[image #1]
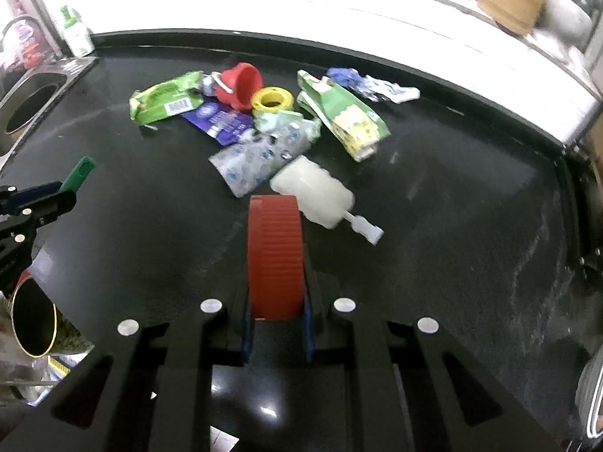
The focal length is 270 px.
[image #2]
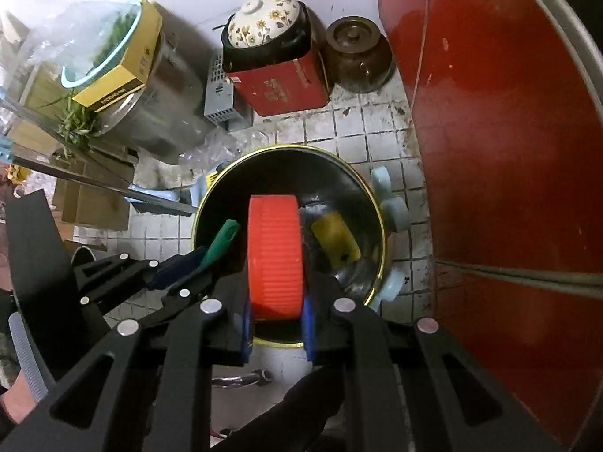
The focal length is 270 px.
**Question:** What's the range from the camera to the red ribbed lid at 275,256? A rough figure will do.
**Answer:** 92 mm

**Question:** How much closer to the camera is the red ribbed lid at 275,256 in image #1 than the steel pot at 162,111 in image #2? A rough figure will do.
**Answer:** 662 mm

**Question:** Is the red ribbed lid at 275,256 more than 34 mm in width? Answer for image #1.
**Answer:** No

